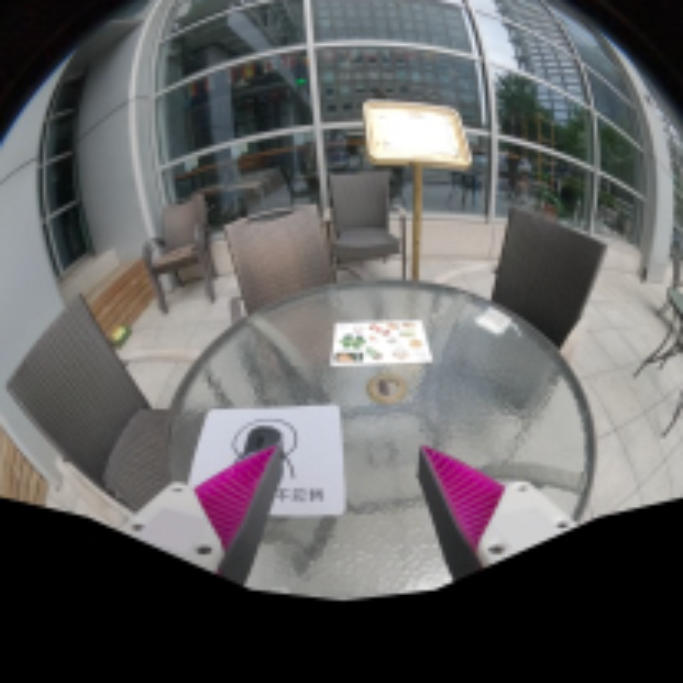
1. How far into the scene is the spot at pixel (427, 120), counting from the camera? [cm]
Approximately 90.6 cm.
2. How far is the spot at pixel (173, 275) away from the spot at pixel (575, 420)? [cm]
~362.5 cm
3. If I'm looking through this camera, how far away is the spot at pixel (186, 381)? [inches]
The spot at pixel (186, 381) sits about 24.0 in away.
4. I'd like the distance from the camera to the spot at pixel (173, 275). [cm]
Estimated at 291.9 cm.
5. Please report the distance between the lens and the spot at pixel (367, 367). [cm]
Maybe 59.9 cm.
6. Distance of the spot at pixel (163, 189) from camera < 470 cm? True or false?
True
